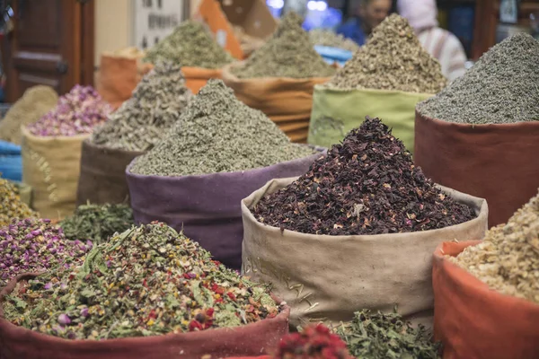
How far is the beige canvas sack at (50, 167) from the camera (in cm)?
261.9
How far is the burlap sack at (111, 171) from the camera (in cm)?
223.6
